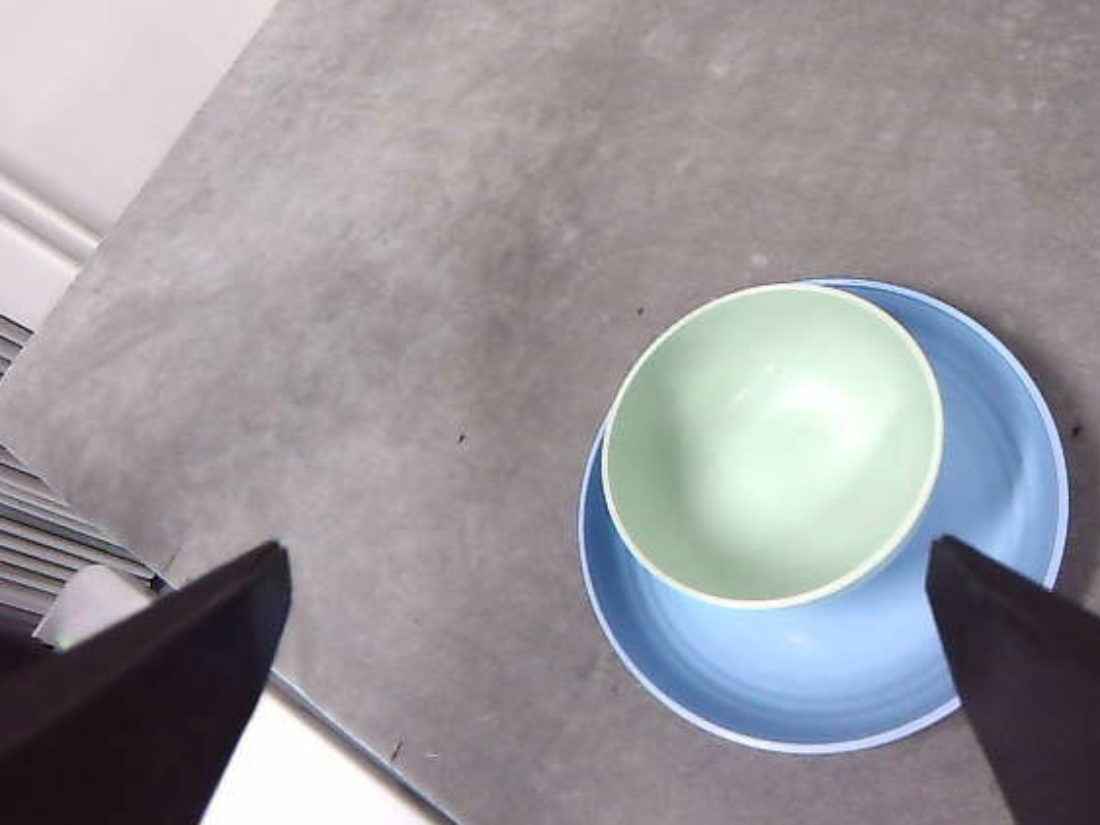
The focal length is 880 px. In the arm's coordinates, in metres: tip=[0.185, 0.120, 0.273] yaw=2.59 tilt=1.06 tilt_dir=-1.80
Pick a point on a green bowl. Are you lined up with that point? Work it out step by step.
Green bowl: at (774, 454)
Going straight down, the gripper lands at: (955, 811)
Gap right in the picture ~ -0.045 m
Gap up in the picture ~ 0.144 m
Picture right, in the arm's axes = (cos(yaw), sin(yaw)) = (cos(2.59), sin(2.59)) = (-0.852, 0.524)
Picture up, in the arm's axes = (-sin(yaw), cos(yaw)) = (-0.524, -0.852)
Move = gap right * picture right + gap up * picture up = -0.045 * (-0.852, 0.524) + 0.144 * (-0.524, -0.852) = (-0.037, -0.146) m
Goal = tip + move = (0.185, 0.120) + (-0.037, -0.146) = (0.148, -0.026) m
Length of the move = sqrt((-0.037)**2 + (-0.146)**2) = 0.151 m
Lined up (within 0.02 m)? 0.151 >= 0.02, so no
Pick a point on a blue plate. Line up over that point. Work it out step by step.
Blue plate: at (843, 671)
Going straight down, the gripper lands at: (955, 811)
Gap right in the picture ~ -0.030 m
Gap up in the picture ~ 0.049 m
Picture right, in the arm's axes = (cos(yaw), sin(yaw)) = (cos(2.59), sin(2.59)) = (-0.852, 0.524)
Picture up, in the arm's axes = (-sin(yaw), cos(yaw)) = (-0.524, -0.852)
Move = gap right * picture right + gap up * picture up = -0.030 * (-0.852, 0.524) + 0.049 * (-0.524, -0.852) = (0.000, -0.057) m
Goal = tip + move = (0.185, 0.120) + (0.000, -0.057) = (0.185, 0.063) m
Length of the move = sqrt(0.000**2 + (-0.057)**2) = 0.057 m
Lined up already (within 0.02 m)? 0.057 >= 0.02, so no
